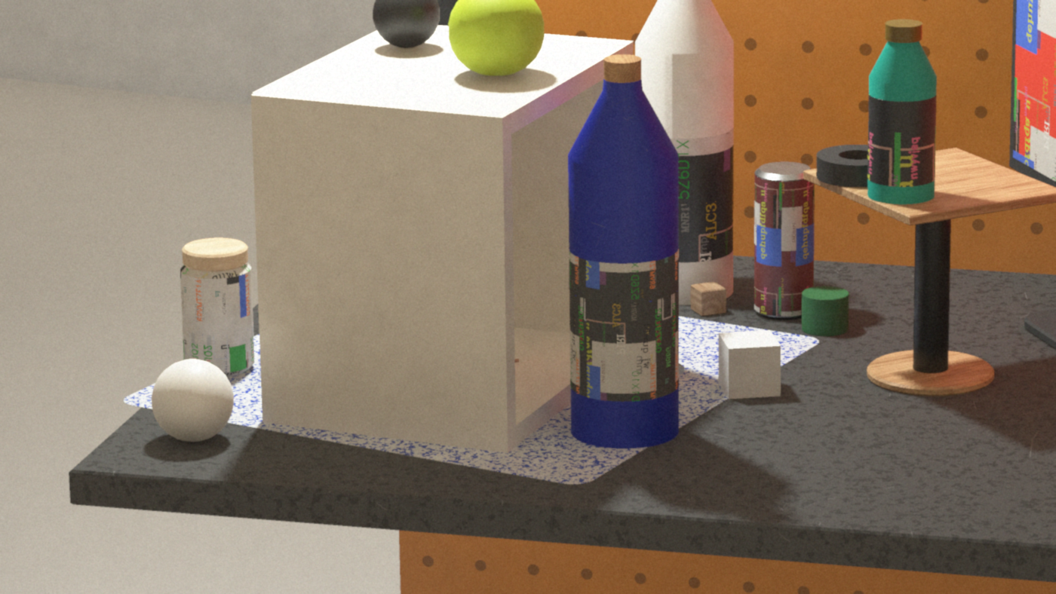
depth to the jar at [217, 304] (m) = 3.24
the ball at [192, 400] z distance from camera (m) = 3.07
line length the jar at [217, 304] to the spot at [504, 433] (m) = 0.32
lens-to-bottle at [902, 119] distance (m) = 3.11
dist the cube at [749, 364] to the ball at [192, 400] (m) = 0.47
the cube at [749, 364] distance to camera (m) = 3.19
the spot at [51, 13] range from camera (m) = 6.89
